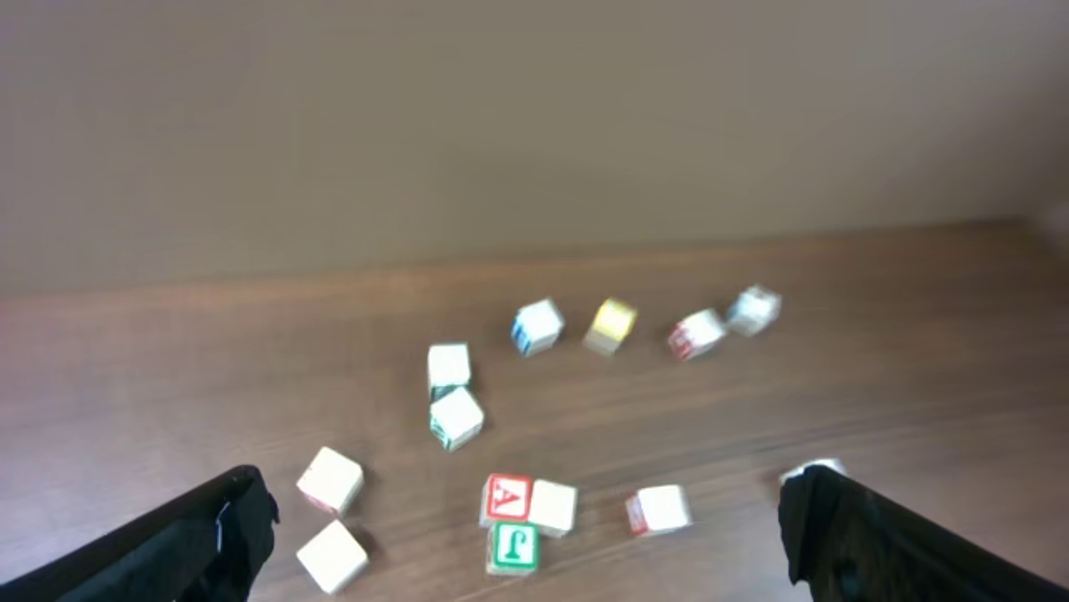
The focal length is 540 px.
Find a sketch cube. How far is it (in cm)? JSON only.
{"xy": [540, 320], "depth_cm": 45.9}
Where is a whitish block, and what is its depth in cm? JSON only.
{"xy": [552, 515], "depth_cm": 37.3}
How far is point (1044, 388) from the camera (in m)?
0.584
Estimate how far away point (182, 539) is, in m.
0.073
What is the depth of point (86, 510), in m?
0.343
